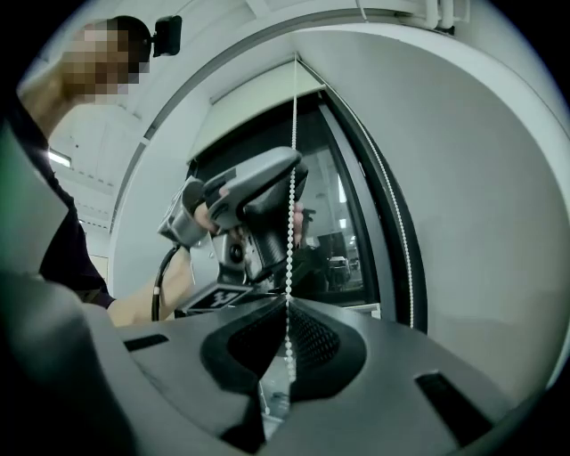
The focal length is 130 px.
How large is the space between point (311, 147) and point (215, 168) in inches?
16.81

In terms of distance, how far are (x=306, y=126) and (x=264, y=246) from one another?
45.5cm

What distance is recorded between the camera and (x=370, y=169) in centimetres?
25.2

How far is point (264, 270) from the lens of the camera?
13.8 centimetres

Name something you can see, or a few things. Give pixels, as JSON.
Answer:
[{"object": "chain", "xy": [291, 205]}]

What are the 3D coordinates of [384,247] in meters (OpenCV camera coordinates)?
(0.194, 0.039, 0.229)

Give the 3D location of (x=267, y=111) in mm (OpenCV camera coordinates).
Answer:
(-73, -476, 452)

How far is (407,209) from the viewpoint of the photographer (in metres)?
0.20

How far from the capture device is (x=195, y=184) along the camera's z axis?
0.441ft

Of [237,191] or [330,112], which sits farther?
[330,112]

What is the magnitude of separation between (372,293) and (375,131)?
1.167 ft

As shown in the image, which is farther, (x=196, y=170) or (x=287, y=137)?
(x=196, y=170)

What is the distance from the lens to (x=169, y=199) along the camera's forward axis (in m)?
0.50

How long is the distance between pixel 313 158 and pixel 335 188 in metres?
0.12

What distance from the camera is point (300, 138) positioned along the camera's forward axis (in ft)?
1.30

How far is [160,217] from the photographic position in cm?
45.2

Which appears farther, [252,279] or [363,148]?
[363,148]

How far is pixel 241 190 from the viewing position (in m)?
0.12
